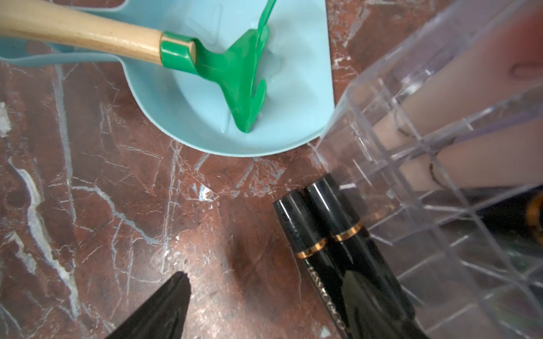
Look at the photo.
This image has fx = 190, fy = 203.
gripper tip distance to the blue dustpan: 12 centimeters
